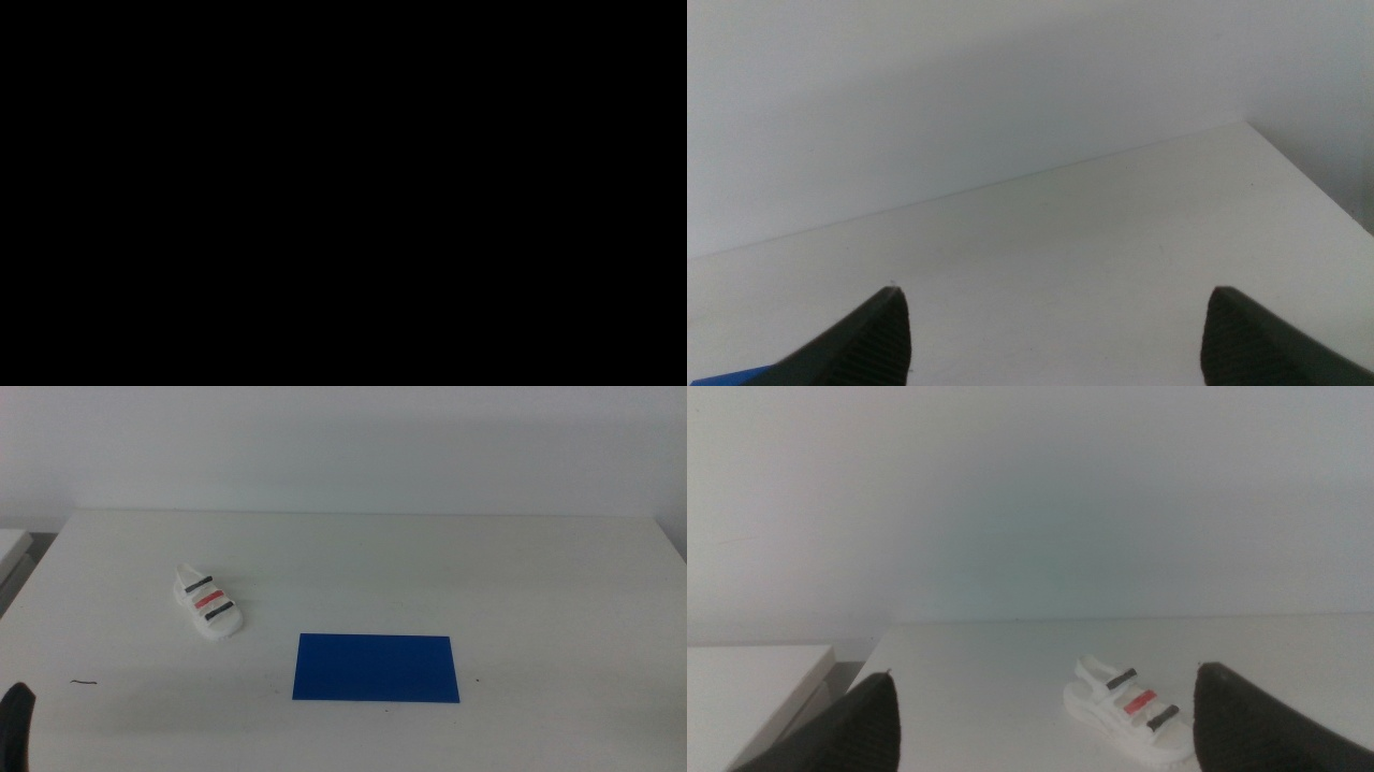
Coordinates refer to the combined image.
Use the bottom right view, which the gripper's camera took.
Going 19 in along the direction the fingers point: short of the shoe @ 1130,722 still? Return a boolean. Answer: false
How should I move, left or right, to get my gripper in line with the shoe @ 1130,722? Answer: From what I can see, right.
